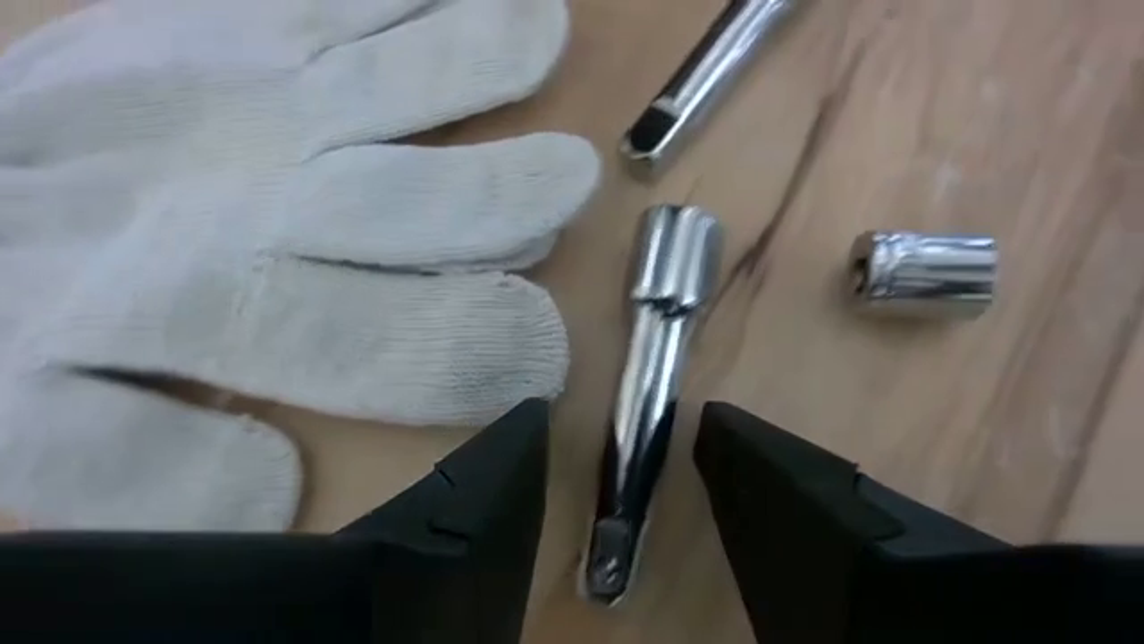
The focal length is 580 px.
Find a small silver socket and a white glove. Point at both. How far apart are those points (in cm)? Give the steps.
Small silver socket: pixel (921, 269), depth ≈ 9.5 cm
White glove: pixel (270, 235), depth ≈ 10.6 cm
Offset in the image plane ≈ 11.3 cm
Depth offset = 10.6 − 9.5 = 1.1 cm
Straight-line distance = √(offset in the image plane² + depth offset²) = √(11.3² + 1.1²) = 11.4 cm
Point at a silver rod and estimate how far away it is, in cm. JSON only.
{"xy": [706, 74], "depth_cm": 11.0}
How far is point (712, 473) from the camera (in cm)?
9.6
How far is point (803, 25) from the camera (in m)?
0.114
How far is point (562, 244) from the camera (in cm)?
10.5
